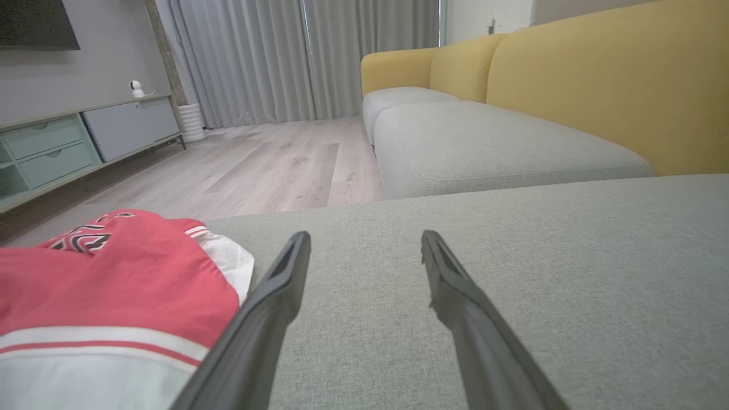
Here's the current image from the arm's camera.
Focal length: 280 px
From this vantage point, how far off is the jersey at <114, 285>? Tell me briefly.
0.6 ft from the camera.
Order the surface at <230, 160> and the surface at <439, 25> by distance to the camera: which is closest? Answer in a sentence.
The nearer one is the surface at <230, 160>.
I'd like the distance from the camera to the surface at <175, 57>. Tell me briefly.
Close to 9.8 ft.
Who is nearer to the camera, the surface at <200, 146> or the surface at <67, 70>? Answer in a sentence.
It's the surface at <67, 70>.
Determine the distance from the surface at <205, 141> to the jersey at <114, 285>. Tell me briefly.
Estimated: 10.3 ft.
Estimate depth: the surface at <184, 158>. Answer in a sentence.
I'd say 7.4 ft.
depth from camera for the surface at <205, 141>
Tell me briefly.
Maybe 9.3 ft.
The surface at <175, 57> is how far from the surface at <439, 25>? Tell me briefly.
roughly 9.7 ft
